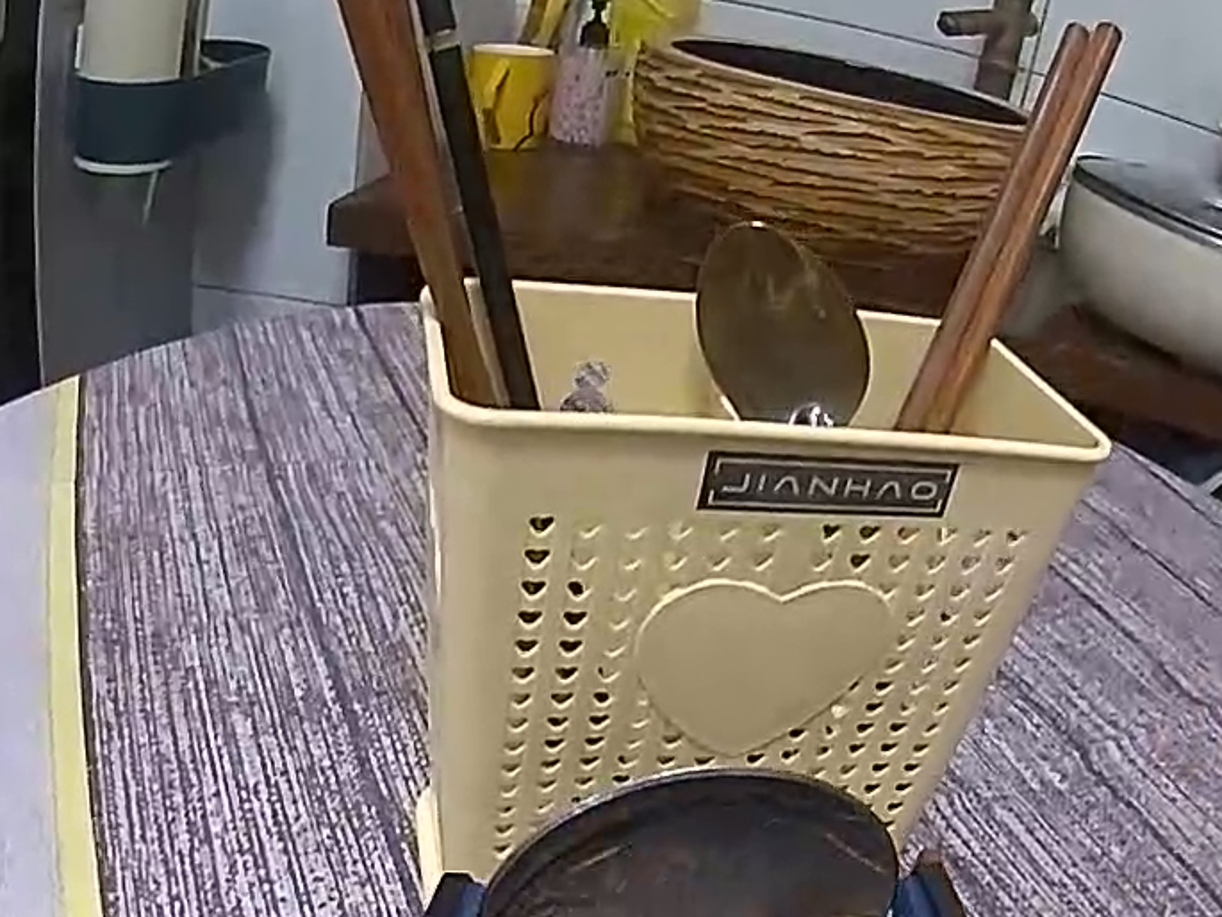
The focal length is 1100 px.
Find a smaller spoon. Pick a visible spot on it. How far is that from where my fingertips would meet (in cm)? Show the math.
Where the fingertips would meet: at (690, 899), depth ≈ 13.1 cm
Smaller spoon: at (782, 336), depth ≈ 23.9 cm
Forward = object depth - fingertip depth = 23.9 - 13.1 = 10.8 cm
Right of the fingertips ≈ 2.0 cm
Down from the fingertips ≈ -9.7 cm
Total distance = √(forward² + right² + down²) = √(10.8² + 2.0² + (-9.7)²) = 14.7 cm
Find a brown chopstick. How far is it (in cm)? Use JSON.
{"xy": [386, 63], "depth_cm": 17.8}
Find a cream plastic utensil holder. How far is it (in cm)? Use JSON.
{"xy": [664, 586], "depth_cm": 21.4}
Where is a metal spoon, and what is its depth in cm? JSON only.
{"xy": [703, 900], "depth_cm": 11.7}
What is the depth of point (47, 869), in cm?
25.7
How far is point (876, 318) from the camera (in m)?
0.264
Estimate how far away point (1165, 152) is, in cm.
109.9
